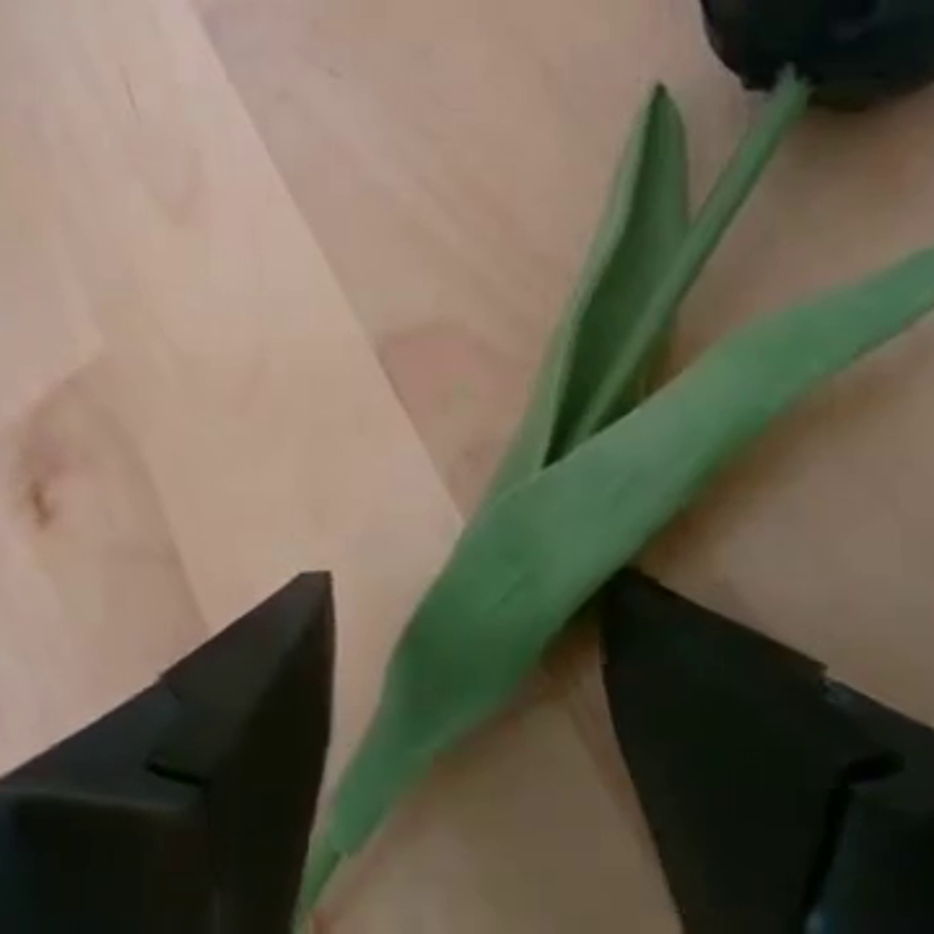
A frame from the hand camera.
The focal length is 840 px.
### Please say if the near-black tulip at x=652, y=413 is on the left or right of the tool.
right

